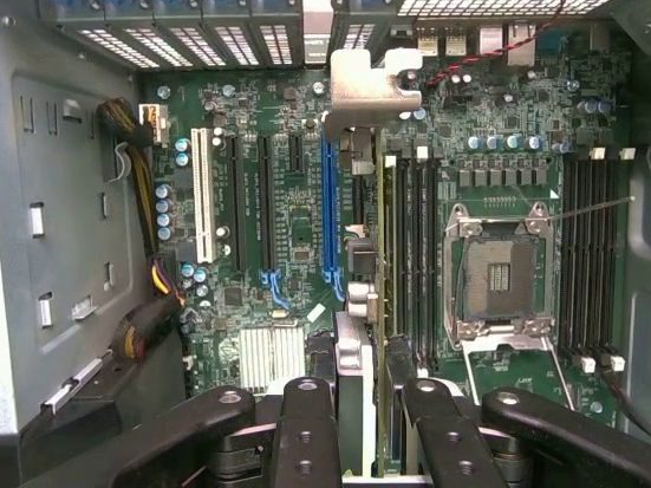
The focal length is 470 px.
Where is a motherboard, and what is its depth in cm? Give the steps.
Position in the image: (272, 221)
Edges: (158, 210), (624, 230)
Apparent span = √((624 - 158)² + (230 - 210)²) = 466 px
Physical span ≈ 31.7 cm
Depth = focal length · physical span / apparent span = 470 · 31.7 / 466 = 32.0 cm
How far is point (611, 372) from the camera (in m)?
0.315
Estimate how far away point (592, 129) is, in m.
0.312
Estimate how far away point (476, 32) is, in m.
0.280
